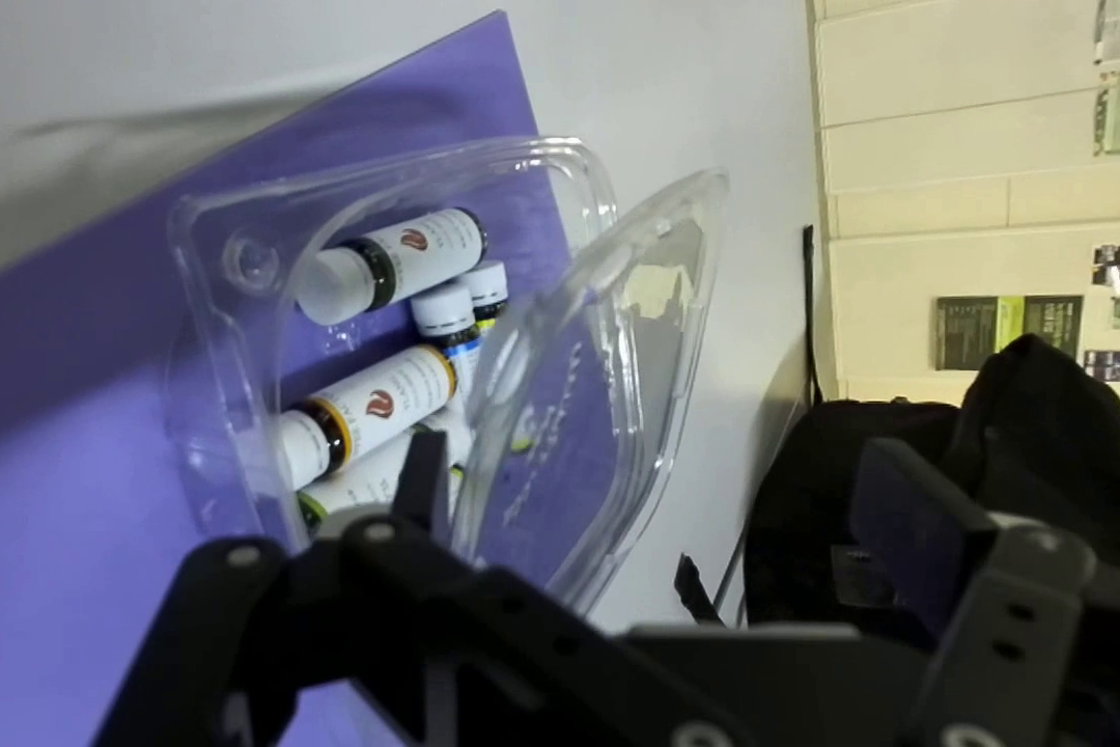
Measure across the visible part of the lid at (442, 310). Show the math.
True size: about 2.2 cm
Opposite edges: (414, 320), (471, 301)
Apparent size = sqrt((471 - 414)^2 + (320 - 301)^2) = 60 px
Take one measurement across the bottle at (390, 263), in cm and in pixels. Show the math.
True size: about 2.3 cm
Opposite edges: (378, 230), (403, 298)
Apparent size = sqrt((403 - 378)^2 + (298 - 230)^2) = 72 px
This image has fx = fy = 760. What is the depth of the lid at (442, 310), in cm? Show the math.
Distance = focal length * true size / apparent size = 760 * 2.2 / 60 = 27.9 cm
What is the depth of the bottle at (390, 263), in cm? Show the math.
Distance = focal length * true size / apparent size = 760 * 2.3 / 72 = 24.3 cm
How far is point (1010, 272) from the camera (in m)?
3.997
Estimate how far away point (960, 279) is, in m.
4.115
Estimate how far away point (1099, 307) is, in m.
3.918
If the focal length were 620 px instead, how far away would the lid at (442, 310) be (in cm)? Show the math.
Distance = focal length * true size / apparent size = 620 * 2.2 / 60 = 22.7 cm
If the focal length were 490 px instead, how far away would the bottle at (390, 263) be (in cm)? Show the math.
Distance = focal length * true size / apparent size = 490 * 2.3 / 72 = 15.7 cm
